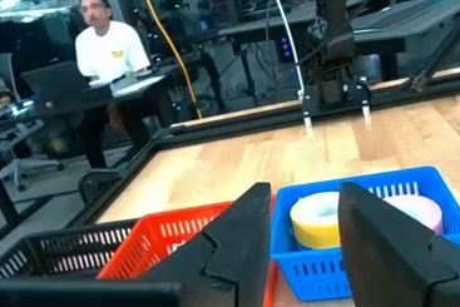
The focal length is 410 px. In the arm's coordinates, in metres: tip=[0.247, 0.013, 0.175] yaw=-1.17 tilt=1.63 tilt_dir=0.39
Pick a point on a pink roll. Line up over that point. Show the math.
Pink roll: pixel (419, 206)
Where the gripper would land: below the picture
Error right in the picture: about 0.092 m
Error up in the picture: about 0.209 m
Picture right, in the arm's axes = (cos(yaw), sin(yaw)) = (cos(-1.17), sin(-1.17)) = (0.390, -0.921)
Picture up, in the arm's axes = (-sin(yaw), cos(yaw)) = (0.921, 0.390)
Move = error right * picture right + error up * picture up = 0.092 * (0.390, -0.921) + 0.209 * (0.921, 0.390) = (0.228, -0.003) m
New position = tip + move = (0.247, 0.013) + (0.228, -0.003) = (0.475, 0.010) m
Length of the move = sqrt(0.228^2 + (-0.003)^2) = 0.228 m
Lined up before moving (within 0.02 m)? 0.228 >= 0.02, so no
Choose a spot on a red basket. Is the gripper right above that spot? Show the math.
Red basket: pixel (166, 229)
Where the gripper would land: below the picture
Error right in the picture: about -0.152 m
Error up in the picture: about 0.282 m
Picture right, in the arm's axes = (cos(yaw), sin(yaw)) = (cos(-1.17), sin(-1.17)) = (0.390, -0.921)
Picture up, in the arm's axes = (-sin(yaw), cos(yaw)) = (0.921, 0.390)
Move = error right * picture right + error up * picture up = -0.152 * (0.390, -0.921) + 0.282 * (0.921, 0.390) = (0.200, 0.250) m
New position = tip + move = (0.247, 0.013) + (0.200, 0.250) = (0.447, 0.263) m
Length of the move = sqrt(0.200^2 + 0.250^2) = 0.320 m
Lined up (within 0.02 m)? 0.320 >= 0.02, so no
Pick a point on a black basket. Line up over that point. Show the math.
Black basket: pixel (70, 252)
Where the gripper would land: below the picture
Error right in the picture: about -0.271 m
Error up in the picture: about 0.294 m
Picture right, in the arm's axes = (cos(yaw), sin(yaw)) = (cos(-1.17), sin(-1.17)) = (0.390, -0.921)
Picture up, in the arm's axes = (-sin(yaw), cos(yaw)) = (0.921, 0.390)
Move = error right * picture right + error up * picture up = -0.271 * (0.390, -0.921) + 0.294 * (0.921, 0.390) = (0.165, 0.364) m
New position = tip + move = (0.247, 0.013) + (0.165, 0.364) = (0.412, 0.377) m
Length of the move = sqrt(0.165^2 + 0.364^2) = 0.400 m
Lined up before moving (within 0.02 m)? 0.400 >= 0.02, so no
